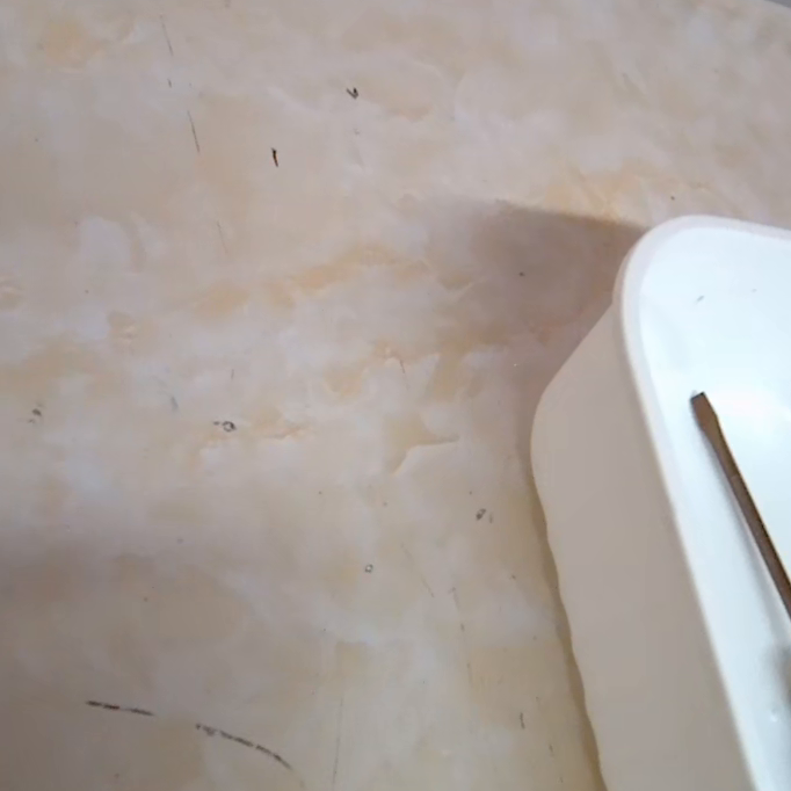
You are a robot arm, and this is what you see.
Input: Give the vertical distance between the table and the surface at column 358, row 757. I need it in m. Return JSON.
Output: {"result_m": 0.00}
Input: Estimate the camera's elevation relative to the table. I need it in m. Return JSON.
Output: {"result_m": 0.18}
